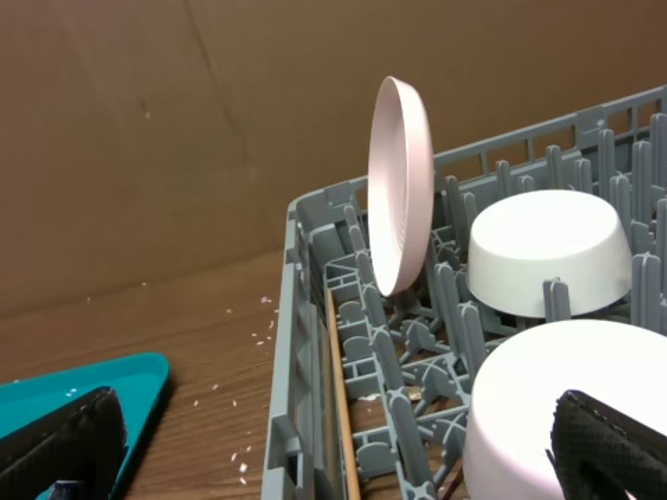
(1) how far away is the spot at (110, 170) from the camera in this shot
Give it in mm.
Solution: Approximately 605 millimetres.
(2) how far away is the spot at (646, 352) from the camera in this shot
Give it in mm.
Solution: Approximately 189 millimetres.
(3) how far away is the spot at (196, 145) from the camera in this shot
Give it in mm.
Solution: Approximately 587 millimetres.
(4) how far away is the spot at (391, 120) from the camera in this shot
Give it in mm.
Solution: Approximately 409 millimetres.
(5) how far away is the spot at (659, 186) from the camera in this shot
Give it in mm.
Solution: Approximately 426 millimetres.
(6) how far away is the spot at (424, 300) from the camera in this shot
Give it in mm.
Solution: Approximately 412 millimetres.
